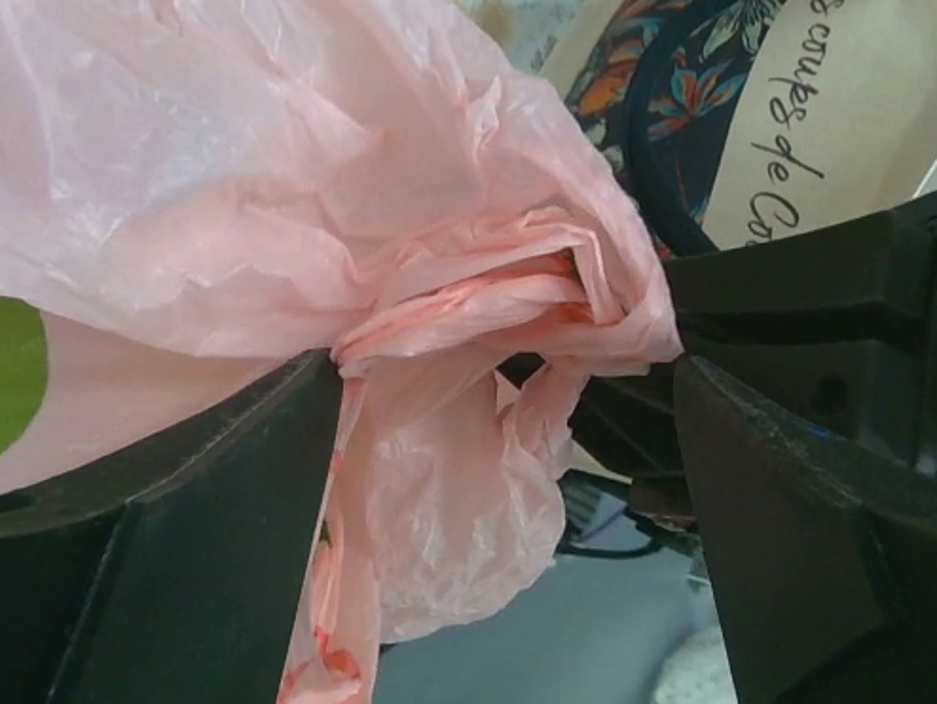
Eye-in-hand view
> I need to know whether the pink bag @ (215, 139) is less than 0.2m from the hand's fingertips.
yep
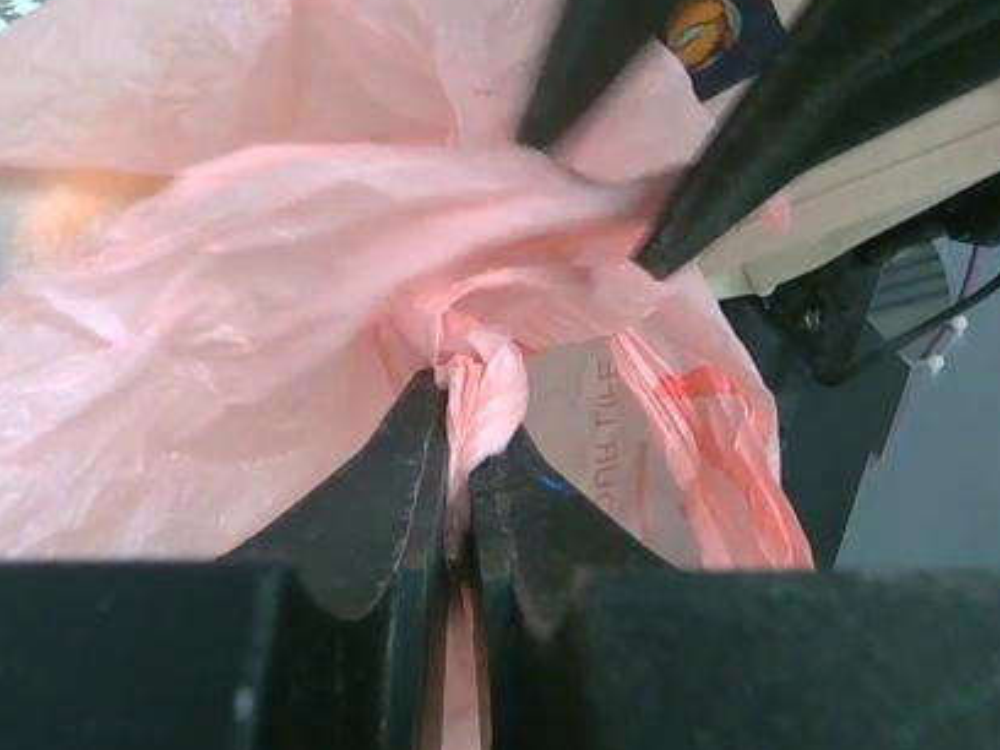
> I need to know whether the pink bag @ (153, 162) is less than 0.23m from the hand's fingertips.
yep
